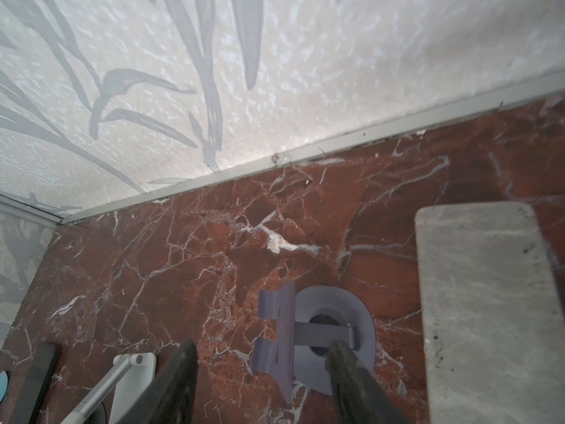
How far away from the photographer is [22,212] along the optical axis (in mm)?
563

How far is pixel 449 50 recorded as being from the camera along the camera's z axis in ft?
0.79

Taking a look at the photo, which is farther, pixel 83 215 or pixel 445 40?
pixel 83 215

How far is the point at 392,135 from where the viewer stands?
28.2cm

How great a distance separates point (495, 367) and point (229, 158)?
1.164ft

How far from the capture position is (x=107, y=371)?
31.3cm

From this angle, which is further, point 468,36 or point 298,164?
point 298,164

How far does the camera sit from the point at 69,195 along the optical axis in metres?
0.53

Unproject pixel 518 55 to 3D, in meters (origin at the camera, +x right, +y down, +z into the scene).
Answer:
(0.217, -0.135, 0.244)

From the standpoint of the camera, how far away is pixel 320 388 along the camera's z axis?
0.674 ft

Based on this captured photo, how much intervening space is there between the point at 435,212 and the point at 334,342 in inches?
5.77

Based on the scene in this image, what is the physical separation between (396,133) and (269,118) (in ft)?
0.50

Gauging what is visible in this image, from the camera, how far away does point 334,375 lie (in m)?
0.09

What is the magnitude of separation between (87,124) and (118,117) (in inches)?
2.44

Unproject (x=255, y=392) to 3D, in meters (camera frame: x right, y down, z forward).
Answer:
(-0.027, 0.161, 0.225)

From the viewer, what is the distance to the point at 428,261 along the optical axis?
182 mm

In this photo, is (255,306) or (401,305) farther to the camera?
(255,306)
